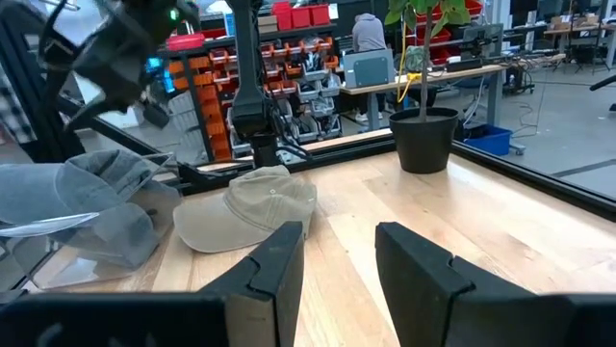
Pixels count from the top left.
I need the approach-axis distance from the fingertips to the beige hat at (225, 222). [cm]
27.8 cm.
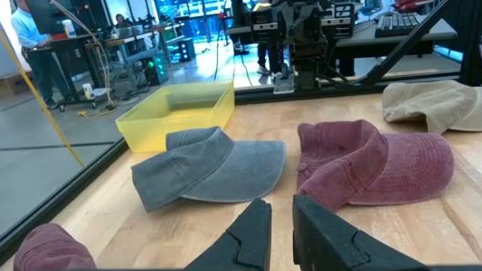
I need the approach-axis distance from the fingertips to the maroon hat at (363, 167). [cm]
20.7 cm.
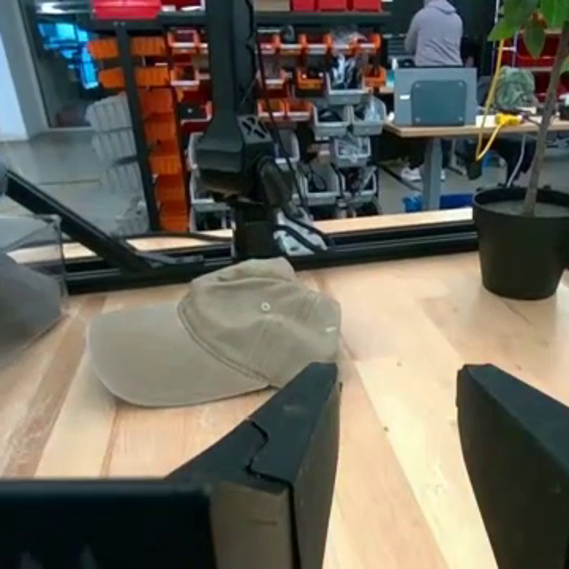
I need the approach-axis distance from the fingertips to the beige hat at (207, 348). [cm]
26.1 cm.
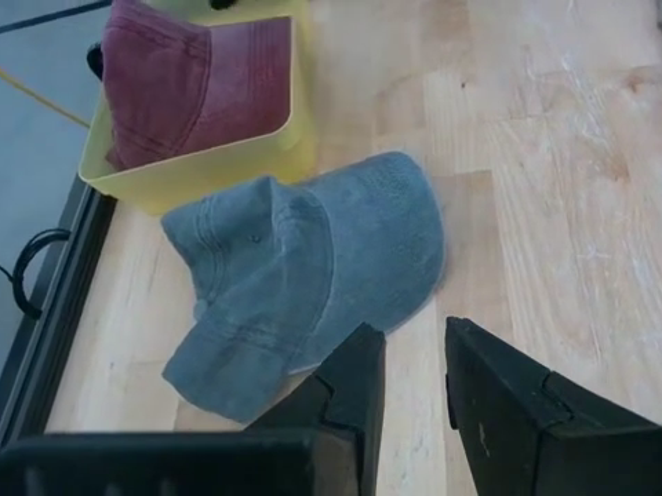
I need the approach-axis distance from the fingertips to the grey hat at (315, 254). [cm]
17.1 cm.
